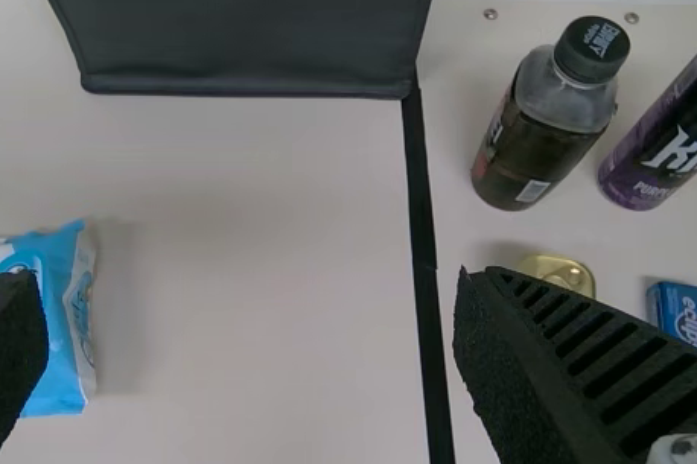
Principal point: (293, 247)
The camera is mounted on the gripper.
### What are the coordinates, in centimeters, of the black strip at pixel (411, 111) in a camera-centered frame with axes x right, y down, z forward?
(10.7, -12.2, 54.0)

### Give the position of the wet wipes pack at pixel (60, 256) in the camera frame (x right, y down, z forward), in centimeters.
(-16.6, 0.6, 42.4)

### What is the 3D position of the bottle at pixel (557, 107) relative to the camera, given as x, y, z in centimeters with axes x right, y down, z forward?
(17.1, -9.1, 38.5)

